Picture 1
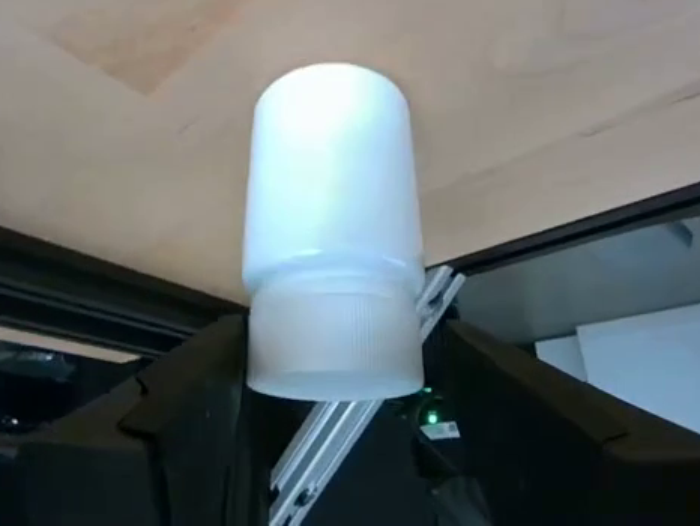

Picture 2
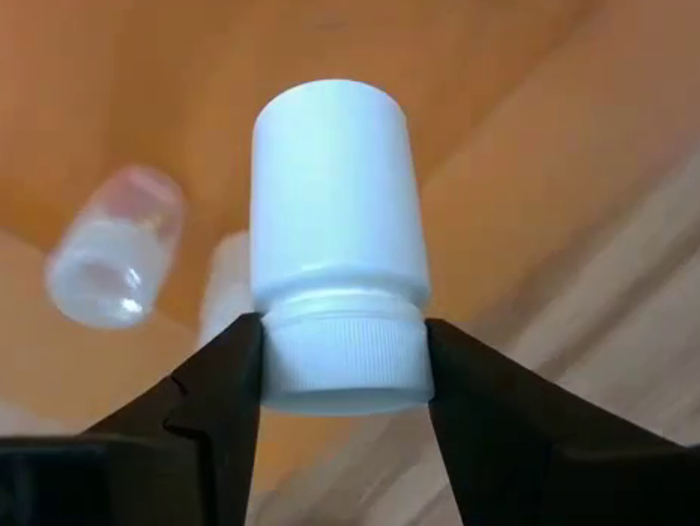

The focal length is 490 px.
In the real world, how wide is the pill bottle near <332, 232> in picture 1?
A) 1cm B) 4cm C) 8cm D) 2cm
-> B)
